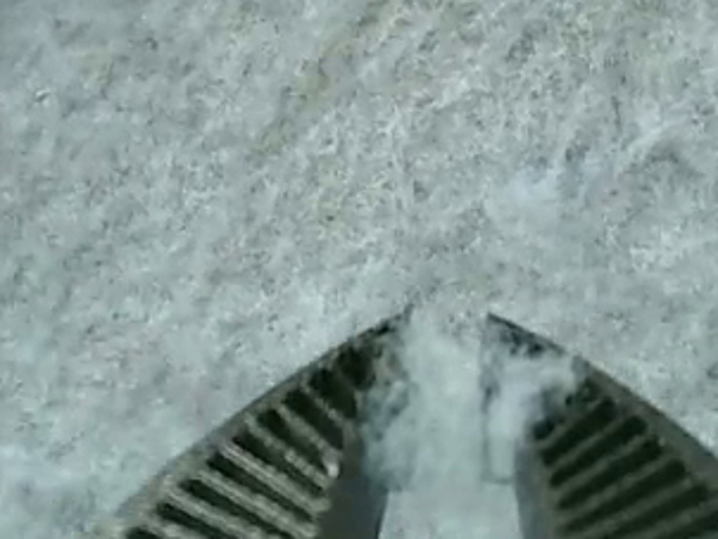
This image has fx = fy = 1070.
how far the spot at pixel (602, 48) from the spot at pixel (24, 392)
Measure in inches. Number only.
Answer:
5.2
Along the viewing direction, how far away is the spot at pixel (357, 176) (inches)? Number only.
Answer:
8.2
how far the spot at pixel (609, 345) from the spot at pixel (260, 165)
Measure in inches. Number only.
Answer:
3.2
Tell me the distance from the viewpoint to the spot at pixel (24, 392). Measure in inches. Number only.
Answer:
9.0
The spot at pixel (609, 345): more than 4 in from the lens or not? Answer yes or no.
Answer:
yes
camera to the spot at pixel (227, 354) distance pls
Measure in inches. Number only.
Answer:
8.2
What distance separates the spot at pixel (103, 459) from the camera (inches)? Number only.
Answer:
8.5
In three-dimensional space, how far apart are the spot at pixel (357, 176) and the spot at pixel (103, 459) (inches)? Number only.
Answer:
2.8
